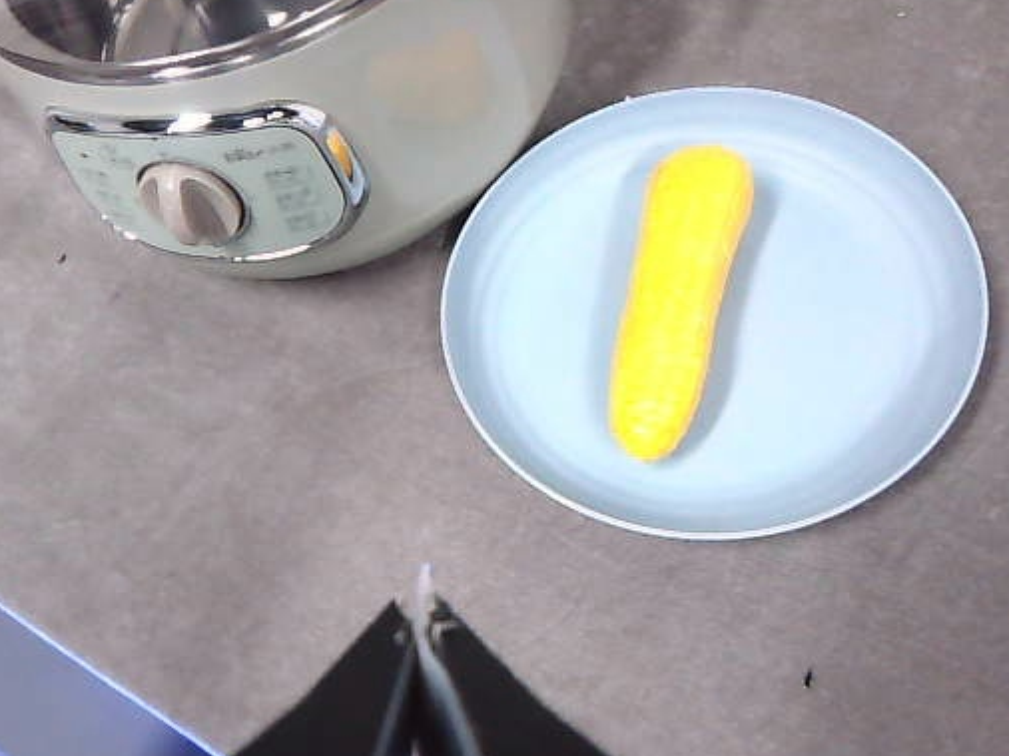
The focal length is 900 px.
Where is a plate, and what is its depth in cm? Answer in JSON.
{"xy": [884, 270], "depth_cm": 35.8}
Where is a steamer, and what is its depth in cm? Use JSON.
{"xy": [423, 130], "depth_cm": 34.5}
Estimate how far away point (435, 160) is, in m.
0.36
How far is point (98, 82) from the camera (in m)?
0.31
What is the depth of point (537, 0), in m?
0.35
